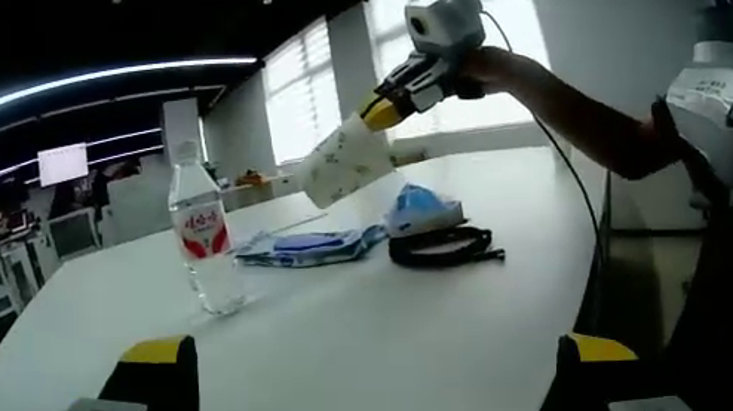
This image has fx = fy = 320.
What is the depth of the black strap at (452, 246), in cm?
37.5
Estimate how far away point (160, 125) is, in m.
5.002
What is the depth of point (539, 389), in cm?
13.0
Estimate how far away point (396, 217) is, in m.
0.405
